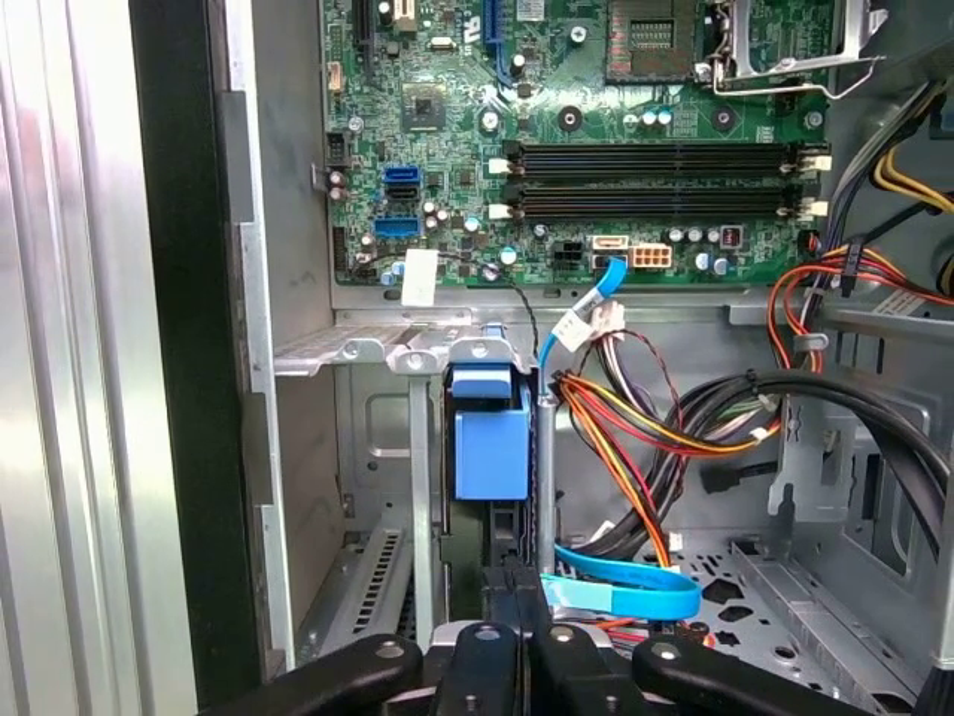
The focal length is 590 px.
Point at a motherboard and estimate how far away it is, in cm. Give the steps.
Location: (534, 140)
Endpoints: (327, 143), (825, 143)
Size in the image = 825 - 327 = 498 px
True size ≈ 23.9 cm
Depth = focal length × true size / size in the image = 590 × 23.9 / 498 = 28.3 cm
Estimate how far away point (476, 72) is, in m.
0.284
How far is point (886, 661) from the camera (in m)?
0.237
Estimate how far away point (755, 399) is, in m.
0.280
